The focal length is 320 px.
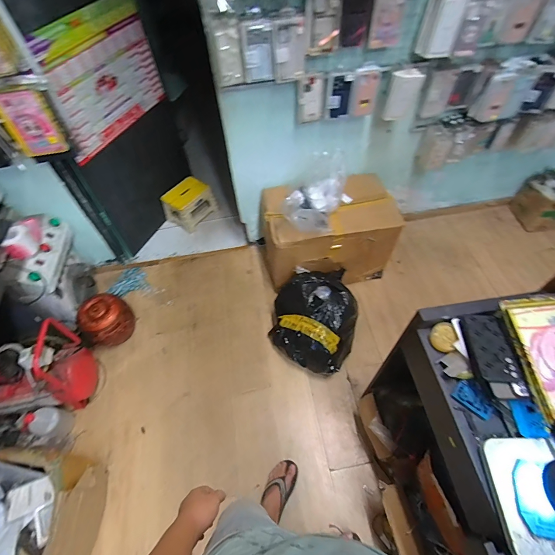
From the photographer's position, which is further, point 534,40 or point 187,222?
point 187,222

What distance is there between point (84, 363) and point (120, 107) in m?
1.25

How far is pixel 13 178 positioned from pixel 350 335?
64.05 inches

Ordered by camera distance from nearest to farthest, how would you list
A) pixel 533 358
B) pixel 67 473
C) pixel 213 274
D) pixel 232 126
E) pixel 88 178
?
pixel 533 358, pixel 67 473, pixel 232 126, pixel 88 178, pixel 213 274

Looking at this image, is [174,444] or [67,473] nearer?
[67,473]

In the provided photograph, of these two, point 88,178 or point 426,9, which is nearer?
point 426,9

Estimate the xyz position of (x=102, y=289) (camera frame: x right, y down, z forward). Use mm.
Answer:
(-1040, 74, 1903)

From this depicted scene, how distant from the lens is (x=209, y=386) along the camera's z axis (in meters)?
1.51

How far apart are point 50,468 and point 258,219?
54.83 inches

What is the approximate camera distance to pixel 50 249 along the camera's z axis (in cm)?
145.7

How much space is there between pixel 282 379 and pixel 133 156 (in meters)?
1.43

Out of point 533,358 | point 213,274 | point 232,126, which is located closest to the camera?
point 533,358

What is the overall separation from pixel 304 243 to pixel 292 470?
0.94m

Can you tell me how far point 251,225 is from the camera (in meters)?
1.84

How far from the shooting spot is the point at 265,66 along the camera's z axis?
1.15 m

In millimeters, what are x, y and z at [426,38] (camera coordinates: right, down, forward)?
(573, -920, 1230)

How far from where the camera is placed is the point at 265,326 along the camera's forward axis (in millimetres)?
1650

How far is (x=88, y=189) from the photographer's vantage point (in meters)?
1.59

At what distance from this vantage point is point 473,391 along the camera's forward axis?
0.71 m

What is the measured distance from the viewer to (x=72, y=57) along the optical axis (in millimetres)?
1306

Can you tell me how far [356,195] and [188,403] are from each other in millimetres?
1316

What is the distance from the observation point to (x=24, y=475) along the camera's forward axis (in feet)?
3.77

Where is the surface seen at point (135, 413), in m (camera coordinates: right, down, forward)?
(-0.652, 0.624, 1.467)
